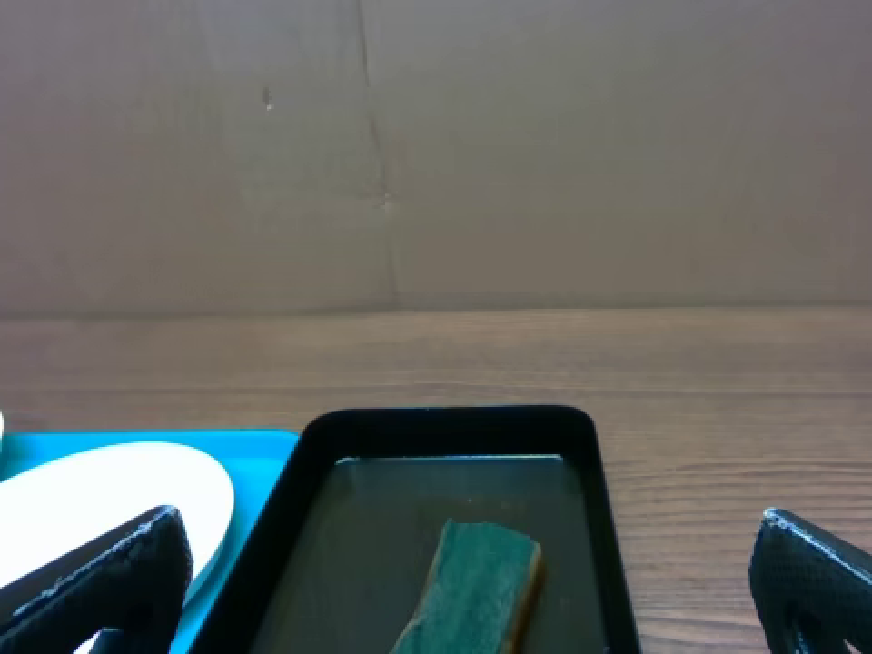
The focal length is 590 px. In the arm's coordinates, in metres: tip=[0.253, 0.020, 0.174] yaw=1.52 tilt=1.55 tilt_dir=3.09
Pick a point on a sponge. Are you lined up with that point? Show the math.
Sponge: at (473, 585)
Spot straight below the gripper: below the picture
Gap right in the picture ~ -0.007 m
Gap up in the picture ~ 0.126 m
Picture right, in the arm's axes = (cos(yaw), sin(yaw)) = (cos(1.52), sin(1.52)) = (0.051, 0.999)
Picture up, in the arm's axes = (-sin(yaw), cos(yaw)) = (-0.999, 0.051)
Move = gap right * picture right + gap up * picture up = -0.007 * (0.051, 0.999) + 0.126 * (-0.999, 0.051) = (-0.126, -0.001) m
New position = tip + move = (0.253, 0.020) + (-0.126, -0.001) = (0.127, 0.019) m
Length of the move = sqrt((-0.126)**2 + (-0.001)**2) = 0.126 m
Lined up (within 0.02 m)? 0.126 >= 0.02, so no
